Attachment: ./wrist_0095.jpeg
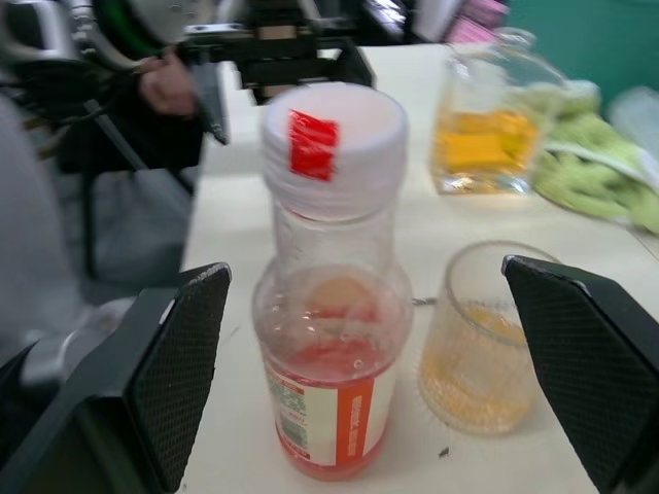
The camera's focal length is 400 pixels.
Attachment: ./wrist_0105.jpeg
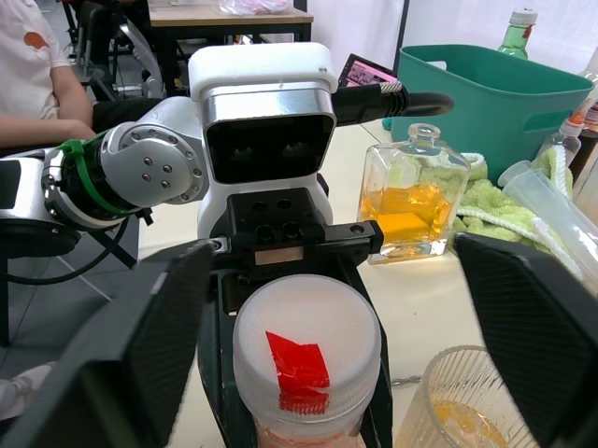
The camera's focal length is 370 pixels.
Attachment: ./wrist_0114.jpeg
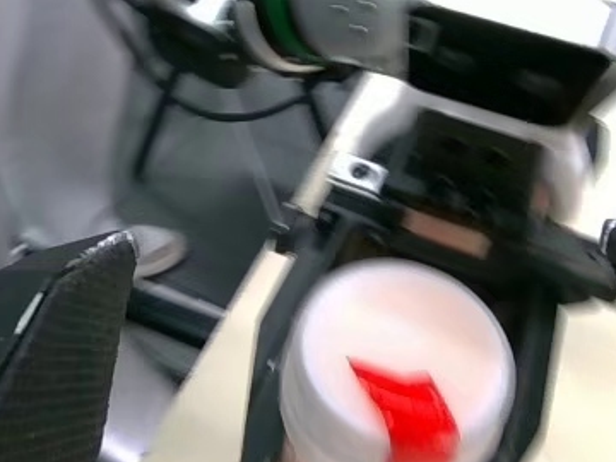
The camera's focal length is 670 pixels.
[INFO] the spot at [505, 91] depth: 5.8 inches
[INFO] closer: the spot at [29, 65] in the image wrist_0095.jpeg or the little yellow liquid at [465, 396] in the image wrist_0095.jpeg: the little yellow liquid at [465, 396] in the image wrist_0095.jpeg
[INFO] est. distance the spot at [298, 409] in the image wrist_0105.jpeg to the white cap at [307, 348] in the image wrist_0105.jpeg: 0.5 inches
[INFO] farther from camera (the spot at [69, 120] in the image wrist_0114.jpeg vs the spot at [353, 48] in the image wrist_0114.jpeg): the spot at [69, 120] in the image wrist_0114.jpeg
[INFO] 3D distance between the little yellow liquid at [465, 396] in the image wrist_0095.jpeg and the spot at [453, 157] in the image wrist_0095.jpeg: 9.1 inches
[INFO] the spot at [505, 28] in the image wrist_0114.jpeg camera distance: 5.1 inches
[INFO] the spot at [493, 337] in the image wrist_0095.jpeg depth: 6.9 inches
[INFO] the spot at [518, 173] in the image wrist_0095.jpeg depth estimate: 15.2 inches
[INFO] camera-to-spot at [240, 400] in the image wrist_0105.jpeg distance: 4.0 inches
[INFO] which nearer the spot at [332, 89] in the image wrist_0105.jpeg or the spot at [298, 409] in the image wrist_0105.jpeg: the spot at [298, 409] in the image wrist_0105.jpeg
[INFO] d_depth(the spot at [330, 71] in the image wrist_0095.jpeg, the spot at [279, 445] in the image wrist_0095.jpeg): 1.8 inches
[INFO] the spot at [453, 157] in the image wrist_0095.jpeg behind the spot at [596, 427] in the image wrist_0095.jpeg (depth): 12.0 inches
